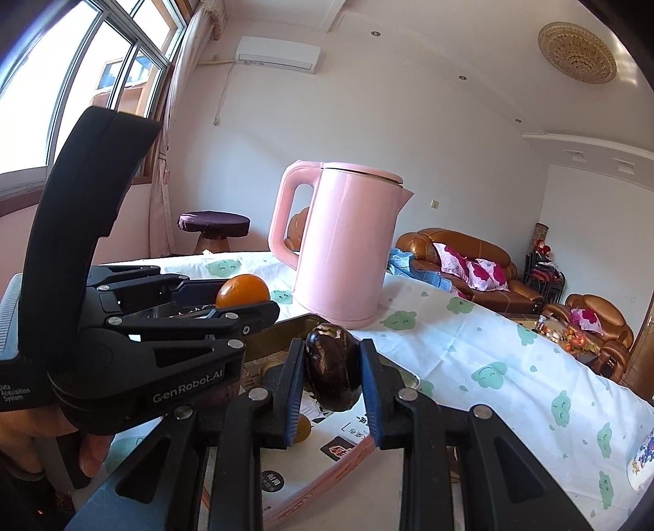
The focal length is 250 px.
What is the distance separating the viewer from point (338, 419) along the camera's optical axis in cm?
20.1

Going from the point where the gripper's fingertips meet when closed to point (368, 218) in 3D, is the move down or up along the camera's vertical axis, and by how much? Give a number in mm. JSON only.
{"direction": "up", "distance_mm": 119}

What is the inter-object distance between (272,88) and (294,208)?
1283mm

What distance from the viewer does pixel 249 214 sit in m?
2.28

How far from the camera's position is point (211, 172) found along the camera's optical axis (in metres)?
2.03

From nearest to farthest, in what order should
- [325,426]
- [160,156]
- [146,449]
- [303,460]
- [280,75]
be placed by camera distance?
[146,449], [303,460], [325,426], [160,156], [280,75]

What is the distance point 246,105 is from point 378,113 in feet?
4.38

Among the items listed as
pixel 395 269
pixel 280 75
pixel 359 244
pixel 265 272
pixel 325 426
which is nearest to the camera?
pixel 325 426

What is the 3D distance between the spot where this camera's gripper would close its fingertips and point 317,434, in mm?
105

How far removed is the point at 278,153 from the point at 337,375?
8.001 feet

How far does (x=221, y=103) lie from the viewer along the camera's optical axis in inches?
70.35

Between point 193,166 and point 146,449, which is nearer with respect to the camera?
point 146,449

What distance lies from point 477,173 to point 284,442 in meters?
3.57

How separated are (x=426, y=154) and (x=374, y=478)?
2993 millimetres

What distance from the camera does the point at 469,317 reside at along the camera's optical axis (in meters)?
0.37

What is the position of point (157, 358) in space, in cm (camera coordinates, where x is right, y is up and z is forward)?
(-6.4, -2.8, 7.4)

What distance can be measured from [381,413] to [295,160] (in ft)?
8.09

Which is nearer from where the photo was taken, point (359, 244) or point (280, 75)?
point (359, 244)

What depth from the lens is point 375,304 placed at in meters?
0.38

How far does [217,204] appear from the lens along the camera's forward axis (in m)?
2.17

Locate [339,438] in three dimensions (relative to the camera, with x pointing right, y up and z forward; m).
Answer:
(0.008, -0.131, 0.179)

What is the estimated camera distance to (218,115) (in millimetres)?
1830

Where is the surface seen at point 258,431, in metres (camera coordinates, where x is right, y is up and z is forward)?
(-0.021, -0.045, 0.063)

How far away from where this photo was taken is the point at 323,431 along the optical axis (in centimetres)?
18.5

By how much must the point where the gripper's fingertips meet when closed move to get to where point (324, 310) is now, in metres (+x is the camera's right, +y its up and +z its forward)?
(-0.009, -0.005, 0.230)

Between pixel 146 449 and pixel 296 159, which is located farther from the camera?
pixel 296 159

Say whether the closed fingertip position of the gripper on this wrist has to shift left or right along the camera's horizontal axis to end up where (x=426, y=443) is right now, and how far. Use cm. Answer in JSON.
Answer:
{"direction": "right", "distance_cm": 2.4}
